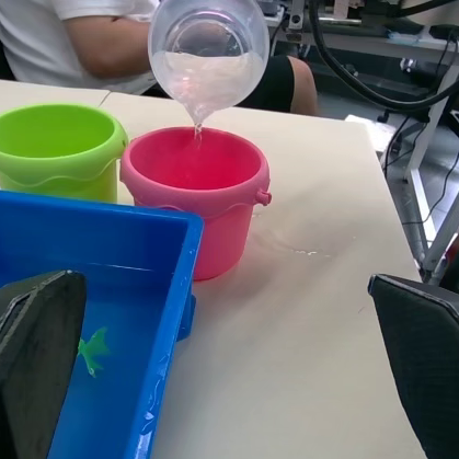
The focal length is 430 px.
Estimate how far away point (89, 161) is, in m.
0.323
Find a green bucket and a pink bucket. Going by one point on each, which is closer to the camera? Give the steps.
Green bucket: pixel (38, 159), depth ~ 31.0 cm
Pink bucket: pixel (214, 178), depth ~ 38.4 cm
Depths: 31.0 < 38.4
Answer: green bucket
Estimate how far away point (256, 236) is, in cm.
41.8
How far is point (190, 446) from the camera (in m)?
0.247
